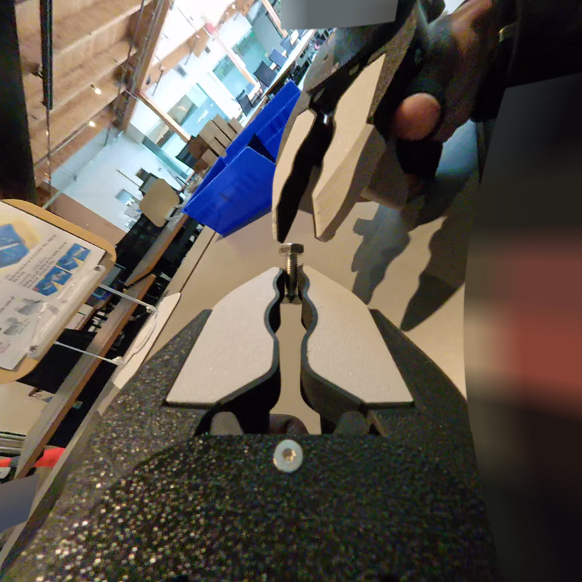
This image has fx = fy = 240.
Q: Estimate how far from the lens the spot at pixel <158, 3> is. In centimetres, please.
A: 465.1 cm.
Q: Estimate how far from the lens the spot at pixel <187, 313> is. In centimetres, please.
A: 46.9 cm.
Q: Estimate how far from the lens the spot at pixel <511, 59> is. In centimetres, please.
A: 13.7 cm.
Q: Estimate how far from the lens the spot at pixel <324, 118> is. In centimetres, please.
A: 18.9 cm.
